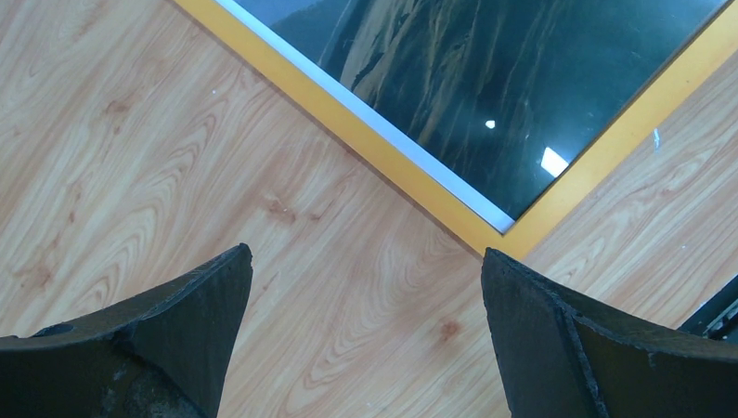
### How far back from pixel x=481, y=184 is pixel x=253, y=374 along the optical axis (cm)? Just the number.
6

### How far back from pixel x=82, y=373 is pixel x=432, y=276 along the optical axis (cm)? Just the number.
26

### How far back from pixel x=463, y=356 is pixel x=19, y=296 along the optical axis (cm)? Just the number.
7

